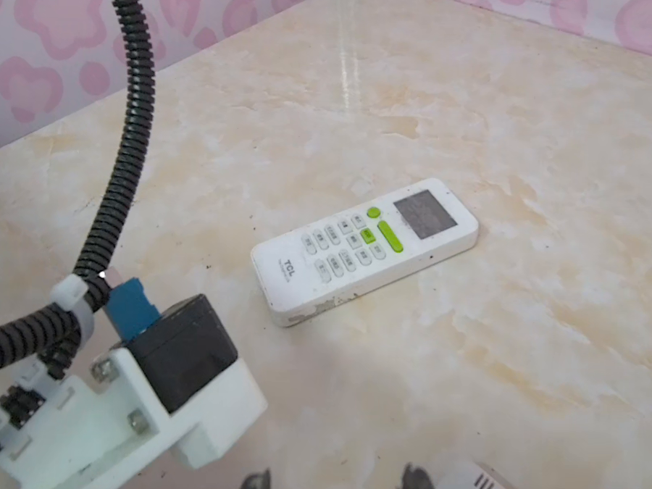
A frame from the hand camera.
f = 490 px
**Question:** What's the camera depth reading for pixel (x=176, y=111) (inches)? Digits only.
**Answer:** 18.0

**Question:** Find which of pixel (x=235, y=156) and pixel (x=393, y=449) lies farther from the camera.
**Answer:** pixel (x=235, y=156)

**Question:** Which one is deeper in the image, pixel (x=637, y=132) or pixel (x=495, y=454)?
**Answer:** pixel (x=637, y=132)

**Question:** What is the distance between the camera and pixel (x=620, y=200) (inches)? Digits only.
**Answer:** 12.9

